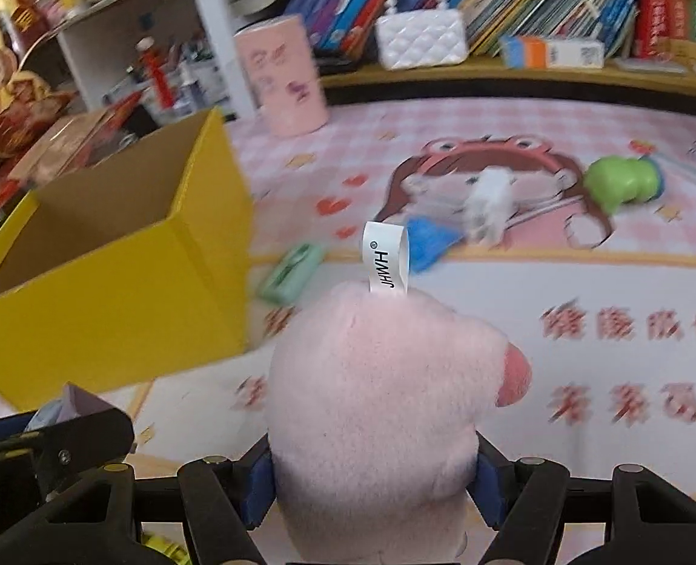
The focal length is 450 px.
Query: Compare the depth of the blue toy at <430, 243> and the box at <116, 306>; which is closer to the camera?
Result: the box
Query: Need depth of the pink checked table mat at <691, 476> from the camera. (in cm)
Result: 18.1 centimeters
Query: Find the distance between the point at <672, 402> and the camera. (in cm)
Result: 21.8 centimeters
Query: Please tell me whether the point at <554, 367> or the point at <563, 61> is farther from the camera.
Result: the point at <563, 61>
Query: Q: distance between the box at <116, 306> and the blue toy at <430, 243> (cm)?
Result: 23.3 centimeters
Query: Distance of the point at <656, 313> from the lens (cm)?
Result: 26.9 centimeters
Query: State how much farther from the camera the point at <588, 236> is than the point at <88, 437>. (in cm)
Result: 22.0 centimeters
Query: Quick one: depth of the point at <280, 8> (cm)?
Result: 67.5 centimeters
